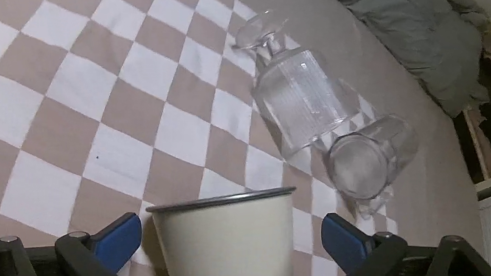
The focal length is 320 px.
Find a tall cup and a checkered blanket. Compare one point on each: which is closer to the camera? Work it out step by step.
Tall cup: pixel (226, 250), depth ~ 13.2 cm
Checkered blanket: pixel (85, 85), depth ~ 19.0 cm
Depths: 13.2 < 19.0
Answer: tall cup
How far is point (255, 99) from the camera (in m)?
0.292
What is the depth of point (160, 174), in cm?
20.3
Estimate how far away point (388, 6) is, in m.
0.907
